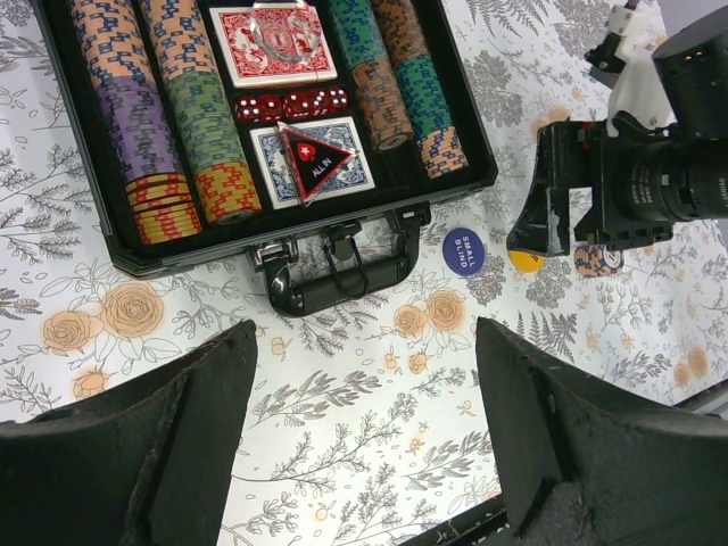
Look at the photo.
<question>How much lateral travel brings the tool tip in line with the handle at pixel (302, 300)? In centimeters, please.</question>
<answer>left 5.0 cm</answer>
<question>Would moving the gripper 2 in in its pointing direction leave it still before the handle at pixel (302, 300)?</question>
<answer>yes</answer>
